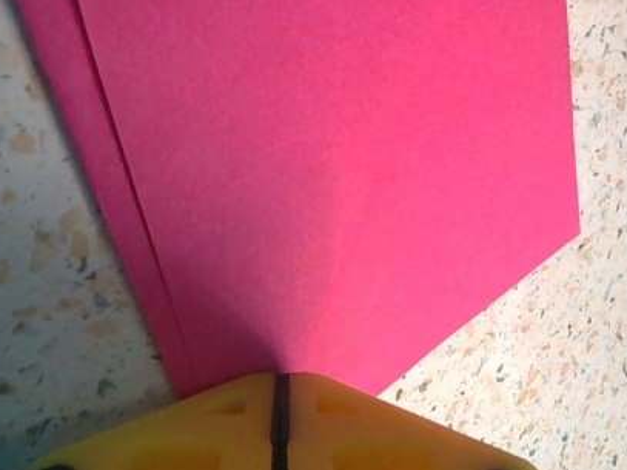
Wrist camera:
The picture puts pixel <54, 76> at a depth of 6.2cm.
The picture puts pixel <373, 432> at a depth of 7.3cm.
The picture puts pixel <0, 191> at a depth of 6.3cm.
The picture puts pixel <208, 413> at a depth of 7.6cm.
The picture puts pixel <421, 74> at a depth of 9.4cm.
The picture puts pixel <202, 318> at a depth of 8.2cm.
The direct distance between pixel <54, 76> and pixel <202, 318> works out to 3.7cm.
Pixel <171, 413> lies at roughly 7.6cm from the camera.
